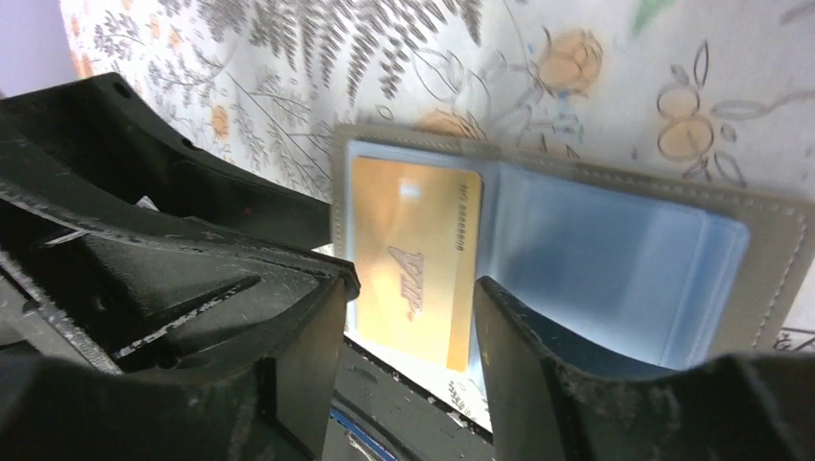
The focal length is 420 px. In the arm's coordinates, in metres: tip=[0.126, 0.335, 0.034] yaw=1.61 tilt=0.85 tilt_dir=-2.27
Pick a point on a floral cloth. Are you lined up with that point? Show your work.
Floral cloth: at (652, 85)
Spot straight below the gripper: (439, 270)
Offset right in the picture ≈ 0.061 m
Offset up in the picture ≈ 0.067 m
Picture right, in the arm's axes = (cos(yaw), sin(yaw)) = (cos(1.61), sin(1.61)) = (-0.039, 0.999)
Picture up, in the arm's axes = (-sin(yaw), cos(yaw)) = (-0.999, -0.039)
Move = offset right × picture right + offset up × picture up = 0.061 × (-0.039, 0.999) + 0.067 × (-0.999, -0.039) = (-0.069, 0.058) m
Target = tip + move = (0.126, 0.335) + (-0.069, 0.058) = (0.057, 0.393) m
Distance to move = √((-0.069)² + 0.058²) = 0.090 m
Lined up (within 0.02 m)? 0.090 ≥ 0.02, so no
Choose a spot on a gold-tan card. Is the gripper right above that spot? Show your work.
Gold-tan card: at (417, 201)
Spot straight below the gripper: (439, 270)
Offset right in the picture ≈ -0.010 m
Offset up in the picture ≈ 0.026 m
Picture right, in the arm's axes = (cos(yaw), sin(yaw)) = (cos(1.61), sin(1.61)) = (-0.039, 0.999)
Picture up, in the arm's axes = (-sin(yaw), cos(yaw)) = (-0.999, -0.039)
Move = offset right × picture right + offset up × picture up = -0.010 × (-0.039, 0.999) + 0.026 × (-0.999, -0.039) = (-0.026, -0.011) m
Target = tip + move = (0.126, 0.335) + (-0.026, -0.011) = (0.100, 0.324) m
Distance to move = √((-0.026)² + (-0.011)²) = 0.028 m
Lined up (within 0.02 m)? 0.028 ≥ 0.02, so no
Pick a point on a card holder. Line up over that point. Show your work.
Card holder: at (657, 261)
Spot straight below the gripper: (439, 270)
Offset right in the picture ≈ 0.070 m
Offset up in the picture ≈ 0.018 m
Picture right, in the arm's axes = (cos(yaw), sin(yaw)) = (cos(1.61), sin(1.61)) = (-0.039, 0.999)
Picture up, in the arm's axes = (-sin(yaw), cos(yaw)) = (-0.999, -0.039)
Move = offset right × picture right + offset up × picture up = 0.070 × (-0.039, 0.999) + 0.018 × (-0.999, -0.039) = (-0.021, 0.069) m
Target = tip + move = (0.126, 0.335) + (-0.021, 0.069) = (0.105, 0.404) m
Distance to move = √((-0.021)² + 0.069²) = 0.072 m
Already lined up (within 0.02 m)? 0.072 ≥ 0.02, so no
